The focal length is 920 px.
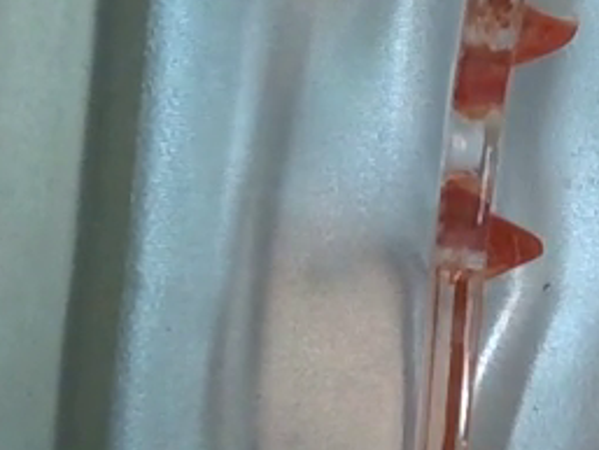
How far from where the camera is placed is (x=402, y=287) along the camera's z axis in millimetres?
112

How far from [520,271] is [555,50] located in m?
0.03

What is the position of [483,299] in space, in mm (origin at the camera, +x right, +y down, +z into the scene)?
(24, 10, 115)

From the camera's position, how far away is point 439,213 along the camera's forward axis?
0.371 ft

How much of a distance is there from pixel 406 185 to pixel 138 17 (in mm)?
36

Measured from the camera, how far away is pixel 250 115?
10.2 centimetres

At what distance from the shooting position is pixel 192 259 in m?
0.10

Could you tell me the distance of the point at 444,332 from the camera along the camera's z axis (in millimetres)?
114

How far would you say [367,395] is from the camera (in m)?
0.11

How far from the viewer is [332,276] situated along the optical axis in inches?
4.30

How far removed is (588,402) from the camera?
11.6cm

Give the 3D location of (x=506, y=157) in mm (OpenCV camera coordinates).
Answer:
(26, -8, 114)

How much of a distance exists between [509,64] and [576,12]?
1.1 centimetres

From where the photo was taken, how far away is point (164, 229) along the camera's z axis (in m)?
0.10

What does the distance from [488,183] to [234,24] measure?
37mm

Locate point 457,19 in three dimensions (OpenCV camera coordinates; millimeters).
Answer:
(20, -25, 113)

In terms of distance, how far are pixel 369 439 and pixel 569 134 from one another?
4.6 centimetres

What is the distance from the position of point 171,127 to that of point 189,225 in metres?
0.01
